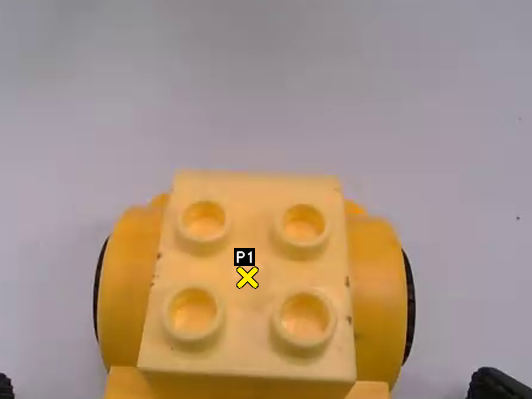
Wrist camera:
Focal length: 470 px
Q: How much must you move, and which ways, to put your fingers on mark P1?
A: right by 1 millimetre, up by 32 millimetres, back by 6 millimetres
